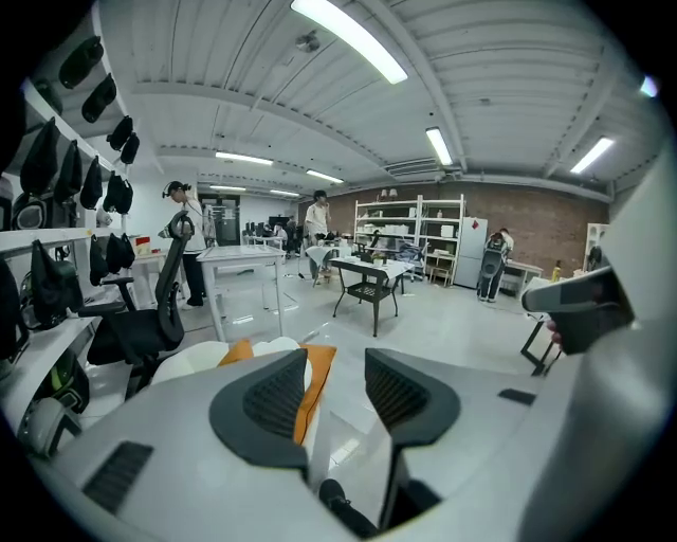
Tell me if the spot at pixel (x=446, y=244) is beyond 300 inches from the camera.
No
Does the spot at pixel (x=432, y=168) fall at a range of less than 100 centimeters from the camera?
No
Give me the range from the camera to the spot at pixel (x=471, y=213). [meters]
3.100 meters
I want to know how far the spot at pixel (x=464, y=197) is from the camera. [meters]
3.138 meters
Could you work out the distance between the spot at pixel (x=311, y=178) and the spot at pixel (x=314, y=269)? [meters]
3.825 meters
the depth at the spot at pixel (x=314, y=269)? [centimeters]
289.9 centimeters
